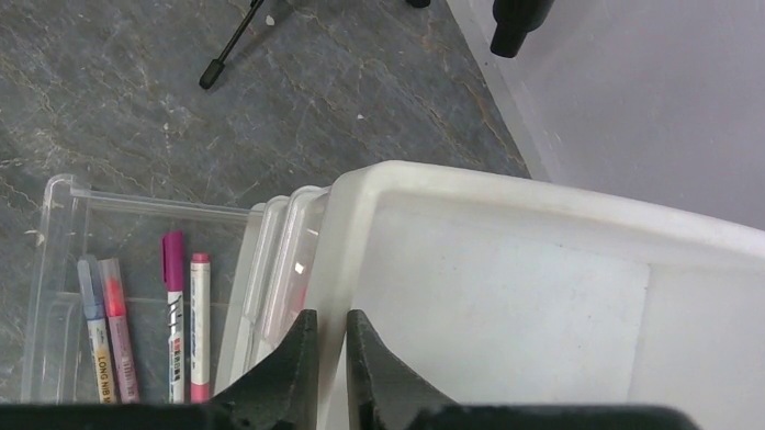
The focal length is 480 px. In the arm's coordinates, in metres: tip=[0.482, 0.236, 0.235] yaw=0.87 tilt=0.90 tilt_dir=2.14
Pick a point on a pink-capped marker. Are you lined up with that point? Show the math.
Pink-capped marker: pixel (199, 258)
Where the gripper would land if lowered vertically: (332, 318)
Gap right in the image ~ -0.024 m
Gap up in the image ~ 0.014 m
Image right, in the arm's axes = (cos(yaw), sin(yaw)) = (cos(0.87), sin(0.87)) = (0.645, 0.764)
Image up, in the arm's axes = (-sin(yaw), cos(yaw)) = (-0.764, 0.645)
Move = gap right * image right + gap up * image up = -0.024 * (0.645, 0.764) + 0.014 * (-0.764, 0.645) = (-0.026, -0.009) m
Target = tip + move = (0.482, 0.236) + (-0.026, -0.009) = (0.456, 0.227) m
Distance to move = sqrt((-0.026)**2 + (-0.009)**2) = 0.028 m
Lined up (within 0.02 m)? 0.028 >= 0.02, so no
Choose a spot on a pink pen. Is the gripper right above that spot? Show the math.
Pink pen: pixel (109, 266)
Where the gripper would land if lowered vertically: (332, 318)
Gap right in the image ~ -0.082 m
Gap up in the image ~ 0.009 m
Image right, in the arm's axes = (cos(yaw), sin(yaw)) = (cos(0.87), sin(0.87)) = (0.645, 0.764)
Image up, in the arm's axes = (-sin(yaw), cos(yaw)) = (-0.764, 0.645)
Move = gap right * image right + gap up * image up = -0.082 * (0.645, 0.764) + 0.009 * (-0.764, 0.645) = (-0.060, -0.057) m
Target = tip + move = (0.482, 0.236) + (-0.060, -0.057) = (0.422, 0.179) m
Distance to move = sqrt((-0.060)**2 + (-0.057)**2) = 0.083 m
Lined up (within 0.02 m)? 0.083 >= 0.02, so no
